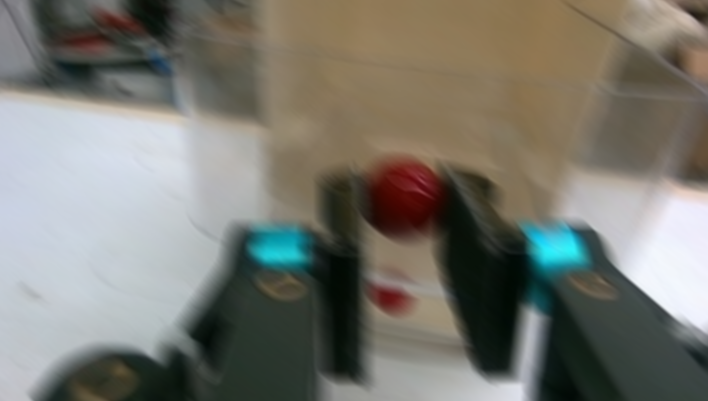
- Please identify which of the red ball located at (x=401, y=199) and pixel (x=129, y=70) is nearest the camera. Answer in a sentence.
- That's the red ball located at (x=401, y=199).
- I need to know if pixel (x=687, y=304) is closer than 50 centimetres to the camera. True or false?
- true
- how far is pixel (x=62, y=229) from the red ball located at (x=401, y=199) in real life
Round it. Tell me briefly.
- Around 28 centimetres, point to point.
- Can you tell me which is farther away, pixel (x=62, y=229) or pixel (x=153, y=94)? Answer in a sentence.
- Pixel (x=153, y=94) lies farther out.
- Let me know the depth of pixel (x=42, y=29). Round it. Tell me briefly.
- 224 centimetres.
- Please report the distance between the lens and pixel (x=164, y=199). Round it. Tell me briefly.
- 34 centimetres, roughly.
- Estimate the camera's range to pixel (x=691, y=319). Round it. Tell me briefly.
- Approximately 28 centimetres.
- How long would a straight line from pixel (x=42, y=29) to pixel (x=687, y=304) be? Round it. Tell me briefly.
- ~273 centimetres
